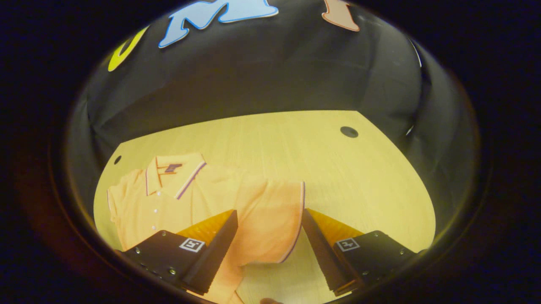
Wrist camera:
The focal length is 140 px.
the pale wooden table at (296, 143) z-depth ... 31 centimetres
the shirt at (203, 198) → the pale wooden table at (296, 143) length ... 24 centimetres
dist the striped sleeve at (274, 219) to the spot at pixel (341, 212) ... 11 centimetres
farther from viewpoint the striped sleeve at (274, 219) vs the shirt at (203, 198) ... the shirt
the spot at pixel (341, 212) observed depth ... 17 centimetres
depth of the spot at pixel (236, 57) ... 26 centimetres
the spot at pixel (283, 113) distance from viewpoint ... 42 centimetres
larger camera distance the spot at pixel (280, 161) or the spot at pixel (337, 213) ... the spot at pixel (280, 161)
